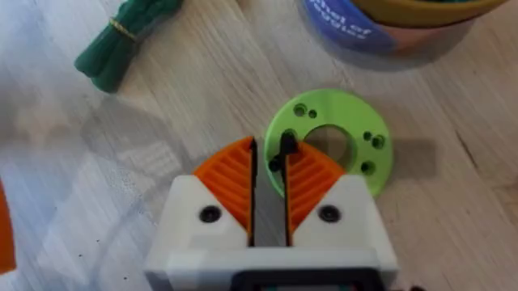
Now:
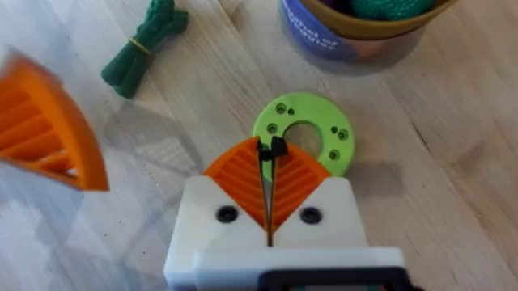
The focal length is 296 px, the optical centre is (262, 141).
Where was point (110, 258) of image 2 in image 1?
[86, 282]
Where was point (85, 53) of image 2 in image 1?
[60, 37]
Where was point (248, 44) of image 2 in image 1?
[255, 30]
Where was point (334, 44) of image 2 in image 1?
[367, 32]
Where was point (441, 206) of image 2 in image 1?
[489, 237]
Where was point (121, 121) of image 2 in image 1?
[101, 120]
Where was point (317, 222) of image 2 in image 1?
on the gripper
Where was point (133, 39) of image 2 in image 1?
[113, 20]
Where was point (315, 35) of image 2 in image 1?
[341, 19]
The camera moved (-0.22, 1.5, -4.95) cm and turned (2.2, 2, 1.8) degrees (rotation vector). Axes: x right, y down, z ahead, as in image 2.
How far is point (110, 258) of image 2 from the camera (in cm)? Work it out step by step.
Same point in image 1: (86, 282)
Lens distortion: small
Corrected for the turn = (86, 282) rotated by (-2.2, -2, -1.8) degrees = (73, 305)
Parallax in y = 305 - 258 = 47 px
Pixels from centre = 305 - 141 = 164 px
Depth = (focal length * move down - pixels from centre * move ahead) / parallax = (296 * 1.5 - 164 * (-4.95)) / 47 = (444 - (-811.8)) / 47 = 1255.8 / 47 = 26.7 cm
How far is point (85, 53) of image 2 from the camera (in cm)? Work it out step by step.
Same point in image 1: (60, 37)
Lens distortion: small
Corrected for the turn = (60, 37) rotated by (-2.2, -2, -1.8) degrees = (44, 54)
Parallax in x = 44 - 85 = -41 px
Pixels from centre = 44 - 262 = -218 px
Depth = (focal length * move right - pixels from centre * move ahead) / parallax = (296 * (-0.22) - (-218) * (-4.95)) / (-41) = (-65.12 - 1079.1) / (-41) = -1144.22 / (-41) = 27.9 cm
